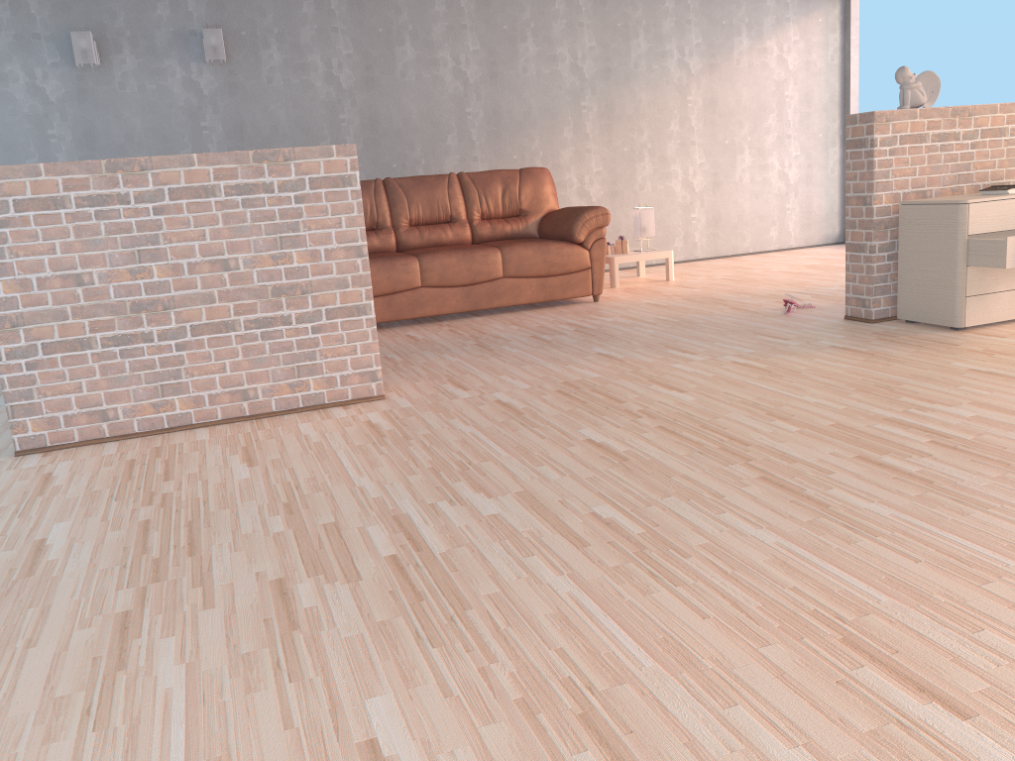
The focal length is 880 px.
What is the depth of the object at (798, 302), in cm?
520.2
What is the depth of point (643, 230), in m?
6.99
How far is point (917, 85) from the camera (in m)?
4.42
